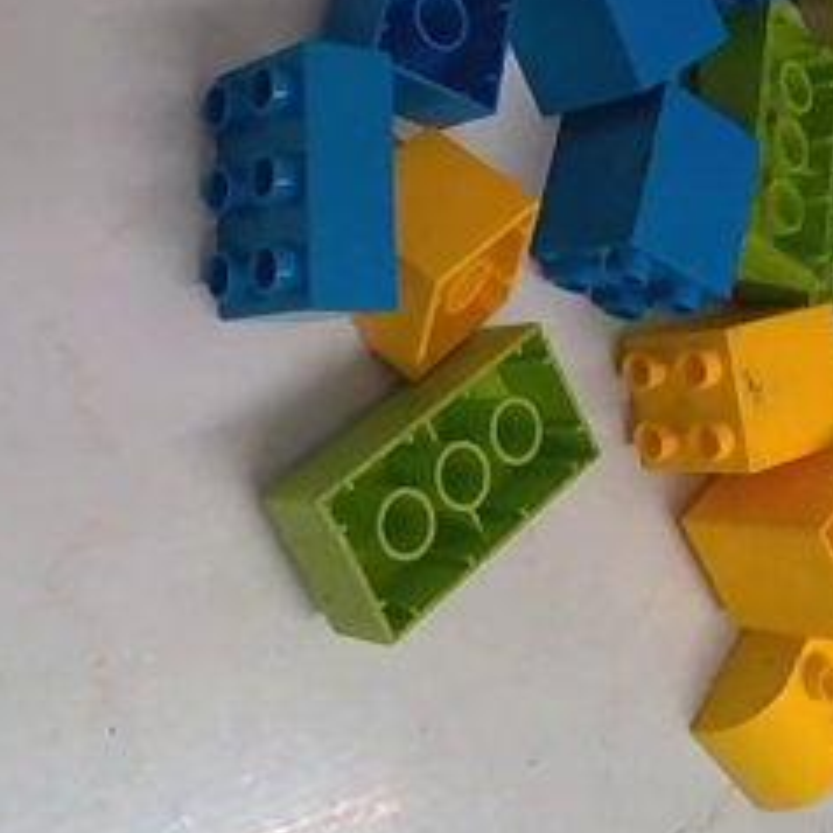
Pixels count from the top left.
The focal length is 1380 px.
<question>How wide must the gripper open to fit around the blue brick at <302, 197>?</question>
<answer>3.7 centimetres</answer>
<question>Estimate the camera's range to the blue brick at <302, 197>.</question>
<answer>24.0 centimetres</answer>
